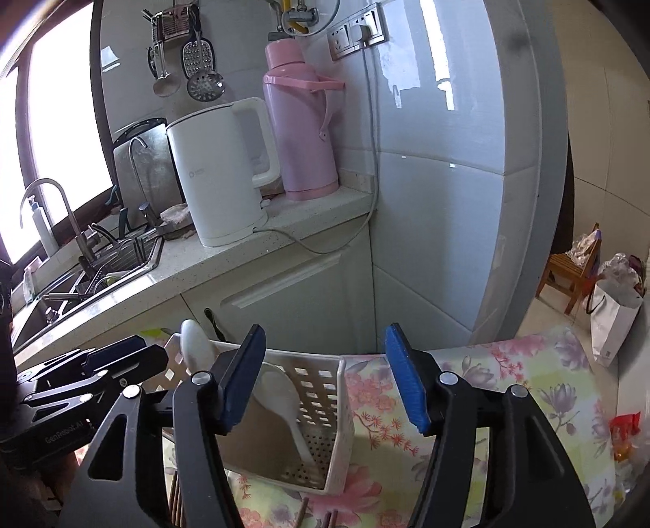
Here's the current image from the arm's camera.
the spot at (245, 122) camera distance: 0.40m.
the spot at (519, 303) distance from lens: 0.48m.
the spot at (247, 62) distance to camera: 0.54m.
viewer distance to the spot at (528, 329): 1.01m.
the spot at (306, 297) z-depth: 0.59m.
the spot at (291, 148) → the spot at (519, 303) length: 0.65m.
the spot at (291, 148) depth value: 0.50m.
